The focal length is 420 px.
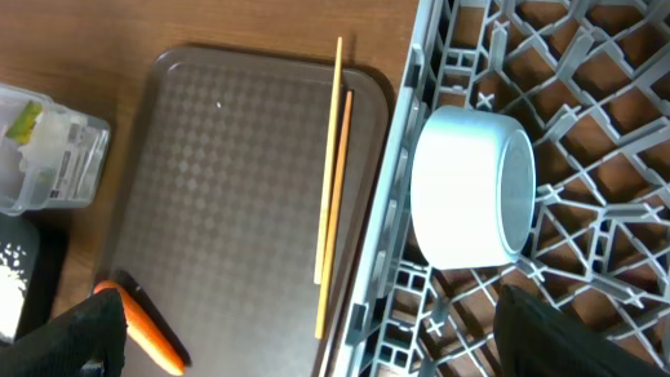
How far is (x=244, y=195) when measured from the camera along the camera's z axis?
44.1 cm

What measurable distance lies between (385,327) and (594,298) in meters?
0.165

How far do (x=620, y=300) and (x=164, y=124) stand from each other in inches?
18.48

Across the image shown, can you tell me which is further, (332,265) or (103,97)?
(103,97)

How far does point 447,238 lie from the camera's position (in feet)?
0.864

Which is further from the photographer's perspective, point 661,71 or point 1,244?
point 1,244

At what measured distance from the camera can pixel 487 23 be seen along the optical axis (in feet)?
1.211

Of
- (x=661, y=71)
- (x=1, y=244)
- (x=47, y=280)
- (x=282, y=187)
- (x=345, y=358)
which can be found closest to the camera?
(x=345, y=358)

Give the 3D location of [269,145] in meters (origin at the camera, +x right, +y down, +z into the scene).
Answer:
(-0.069, -0.046, 0.437)

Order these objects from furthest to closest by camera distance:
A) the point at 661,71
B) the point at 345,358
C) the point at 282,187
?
the point at 282,187, the point at 661,71, the point at 345,358

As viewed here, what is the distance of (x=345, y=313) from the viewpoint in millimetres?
395

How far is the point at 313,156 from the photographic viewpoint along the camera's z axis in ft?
1.380

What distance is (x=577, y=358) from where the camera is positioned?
0.068m

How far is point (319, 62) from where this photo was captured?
430 millimetres

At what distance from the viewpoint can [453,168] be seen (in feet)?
0.835

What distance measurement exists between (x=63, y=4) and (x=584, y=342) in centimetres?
70.7

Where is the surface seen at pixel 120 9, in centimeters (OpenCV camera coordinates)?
(-28.1, -23.5, 52.4)

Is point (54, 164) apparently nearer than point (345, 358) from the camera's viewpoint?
No

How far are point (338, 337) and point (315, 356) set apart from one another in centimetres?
3.1

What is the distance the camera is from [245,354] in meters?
0.426

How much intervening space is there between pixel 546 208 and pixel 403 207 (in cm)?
11.4

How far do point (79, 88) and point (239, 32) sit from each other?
24.7 cm

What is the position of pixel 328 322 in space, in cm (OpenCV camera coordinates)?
(-0.6, 12.6, 40.1)
